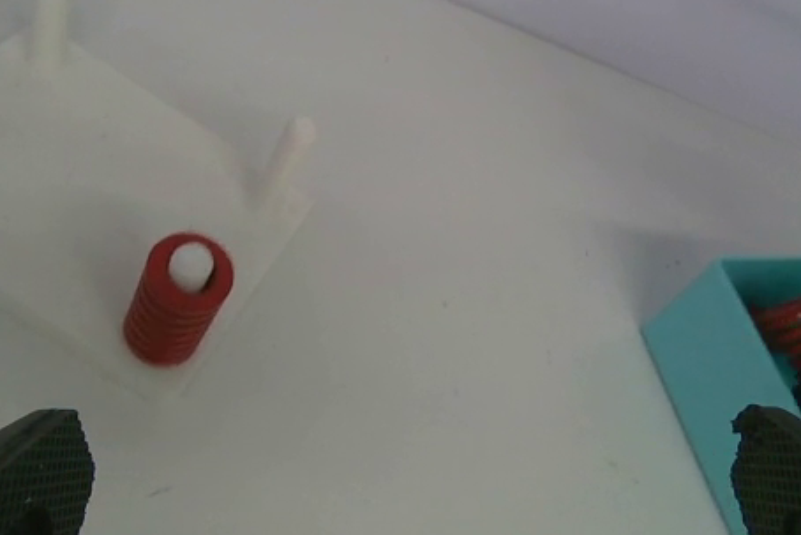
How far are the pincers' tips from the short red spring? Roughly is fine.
Estimated at 15 centimetres.
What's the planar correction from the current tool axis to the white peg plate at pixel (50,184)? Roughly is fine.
You'd move 15 centimetres to the left and 4 centimetres down.
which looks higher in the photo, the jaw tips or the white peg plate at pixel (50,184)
In the photo, the white peg plate at pixel (50,184) appears higher than the jaw tips.
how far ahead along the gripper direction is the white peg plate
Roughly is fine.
19 centimetres or so.
